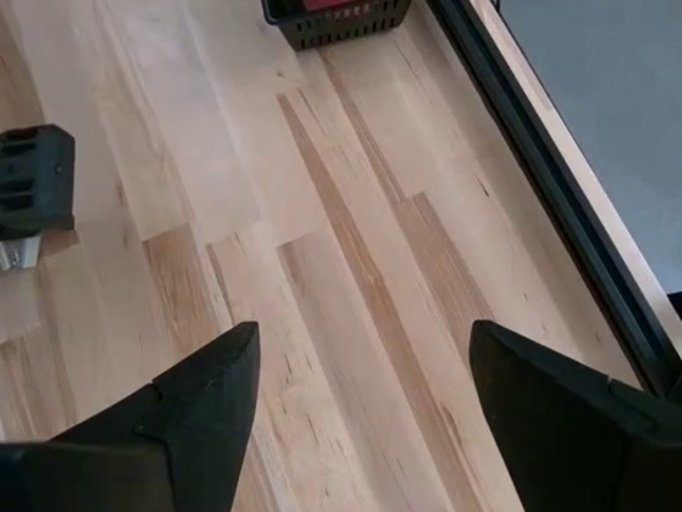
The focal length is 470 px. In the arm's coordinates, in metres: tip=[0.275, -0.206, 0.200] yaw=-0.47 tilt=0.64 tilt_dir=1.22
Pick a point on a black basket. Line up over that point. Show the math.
Black basket: pixel (350, 20)
Going straight down, the gripper lands at: (371, 372)
Error right in the picture ≈ -0.009 m
Error up in the picture ≈ 0.248 m
Picture right, in the arm's axes = (cos(yaw), sin(yaw)) = (cos(-0.47), sin(-0.47)) = (0.892, -0.453)
Picture up, in the arm's axes = (-sin(yaw), cos(yaw)) = (0.453, 0.892)
Move = error right × picture right + error up × picture up = -0.009 × (0.892, -0.453) + 0.248 × (0.453, 0.892) = (0.104, 0.225) m
Target = tip + move = (0.275, -0.206) + (0.104, 0.225) = (0.379, 0.019) m
Distance to move = √(0.104² + 0.225²) = 0.248 m
Lined up to begin with (within 0.02 m)? 0.248 ≥ 0.02, so no
